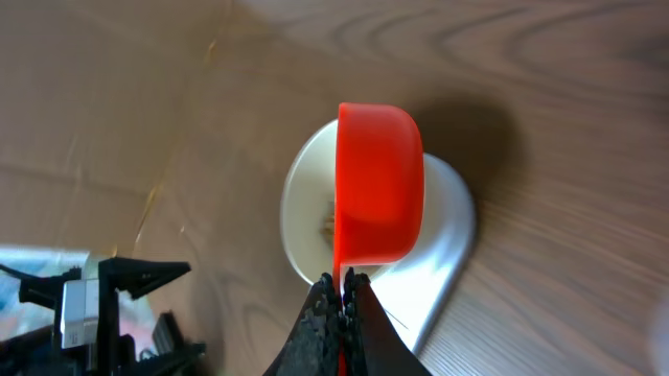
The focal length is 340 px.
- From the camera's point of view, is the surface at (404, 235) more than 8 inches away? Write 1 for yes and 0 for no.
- 0
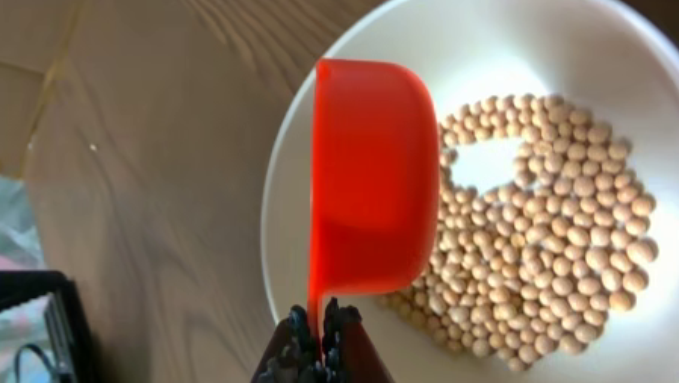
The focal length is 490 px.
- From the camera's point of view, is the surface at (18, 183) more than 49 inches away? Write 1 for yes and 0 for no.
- 0
